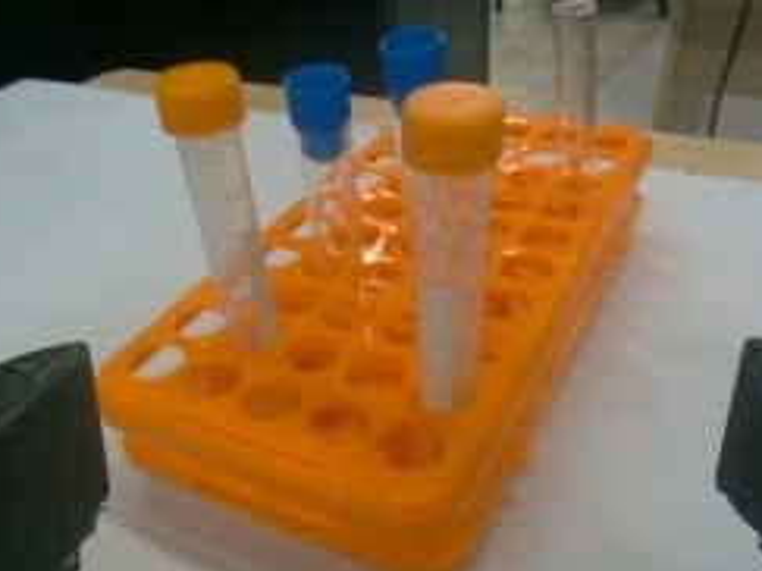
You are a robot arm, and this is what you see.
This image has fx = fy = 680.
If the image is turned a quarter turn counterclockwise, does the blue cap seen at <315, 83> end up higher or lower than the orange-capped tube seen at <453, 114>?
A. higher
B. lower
B.
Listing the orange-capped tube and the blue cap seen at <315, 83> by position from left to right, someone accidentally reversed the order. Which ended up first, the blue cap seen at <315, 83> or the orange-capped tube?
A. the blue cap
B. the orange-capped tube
B.
